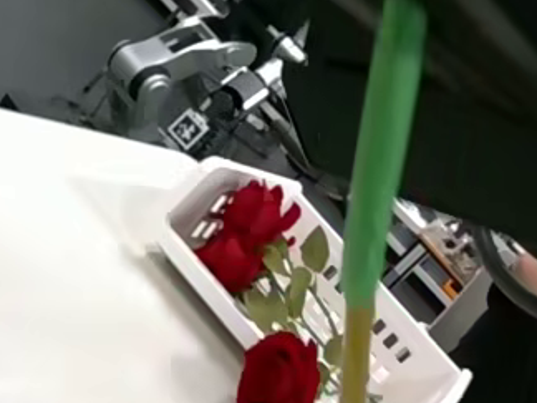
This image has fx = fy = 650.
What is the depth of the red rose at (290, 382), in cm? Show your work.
Actual span ≈ 6.9 cm
Opposite edges: (243, 372), (317, 389)
Apparent span = √((317 − 243)² + (389 − 372)²) = 76 px
Distance = focal length × actual span / apparent span = 650 × 6.9 / 76 = 59.0 cm
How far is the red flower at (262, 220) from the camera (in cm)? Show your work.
Actual span ≈ 7.2 cm
Opposite edges: (234, 192), (279, 237)
Apparent span = √((279 − 234)² + (237 − 192)²) = 64 px
Distance = focal length × actual span / apparent span = 650 × 7.2 / 64 = 73.1 cm
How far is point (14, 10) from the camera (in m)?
3.286
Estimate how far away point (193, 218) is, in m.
0.727
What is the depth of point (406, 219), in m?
2.907
